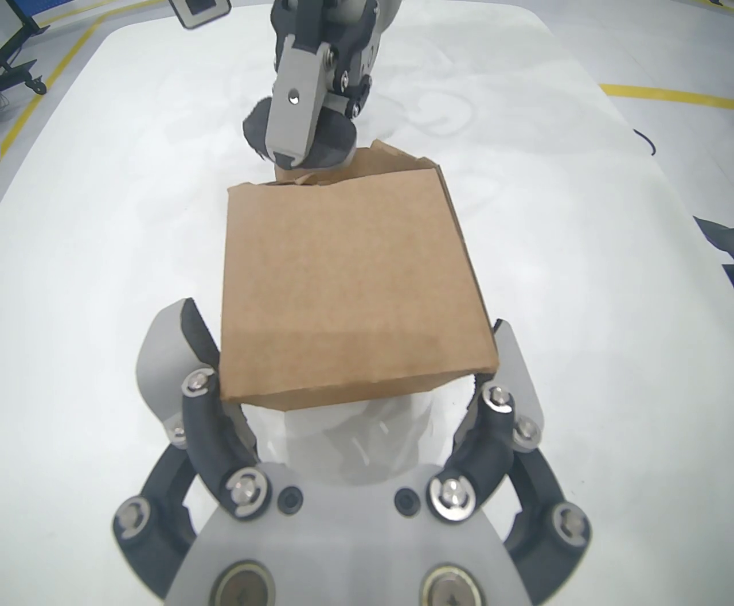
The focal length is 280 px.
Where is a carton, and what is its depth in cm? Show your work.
Position in the image: (344, 277)
Edges: (222, 311), (466, 249)
Size in pixels = √((466 - 222)² + (311 - 249)²) = 252 px
Actual size ≈ 8.1 cm
Distance = focal length × actual size / size in pixels = 280 × 8.1 / 252 = 9.0 cm
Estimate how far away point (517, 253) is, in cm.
18.3
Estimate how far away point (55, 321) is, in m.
0.168
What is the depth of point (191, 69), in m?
0.278
